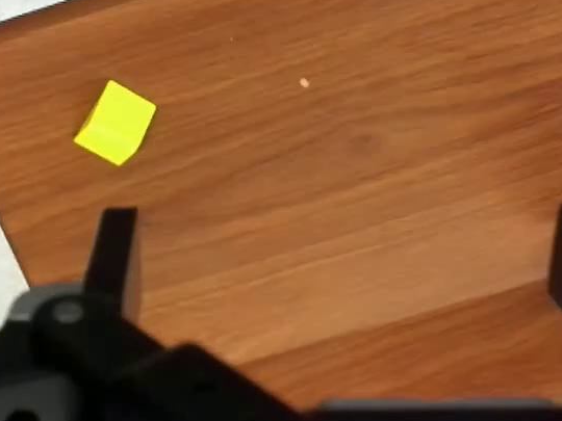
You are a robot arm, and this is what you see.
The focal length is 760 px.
What is the depth value of point column 464, row 86? In cm, please. Digits only.
43.7

For this image, determine the depth of point column 269, row 370. In cm, please. Digits only.
50.6

What's the distance to point column 213, row 58 from the camera position? In cm, please. Digits only.
40.9

How far does point column 62, row 10 lie from the point of view of this shot? In cm, please. Digits only.
39.0

